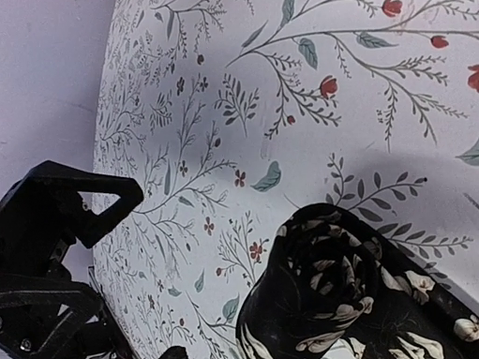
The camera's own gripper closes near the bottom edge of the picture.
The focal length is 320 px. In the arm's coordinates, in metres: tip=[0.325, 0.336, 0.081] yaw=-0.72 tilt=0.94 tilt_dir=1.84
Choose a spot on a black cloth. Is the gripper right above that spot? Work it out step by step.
Black cloth: pixel (335, 283)
Going straight down, the gripper lands at: (305, 344)
Gap right in the image ≈ -0.011 m (measured in the arm's xy plane; from this camera angle, the point appears right of the landing spot)
Gap up in the image ≈ 0.014 m
Image right, in the arm's axes = (cos(yaw), sin(yaw)) = (cos(-0.72), sin(-0.72)) = (0.752, -0.659)
Image up, in the arm's axes = (-sin(yaw), cos(yaw)) = (0.659, 0.752)
Move = gap right * image right + gap up * image up = -0.011 * (0.752, -0.659) + 0.014 * (0.659, 0.752) = (0.001, 0.018) m
New position = tip + move = (0.325, 0.336) + (0.001, 0.018) = (0.326, 0.354) m
Distance to move = sqrt(0.001^2 + 0.018^2) = 0.018 m
Lined up (within 0.02 m)? 0.018 < 0.02, so yes
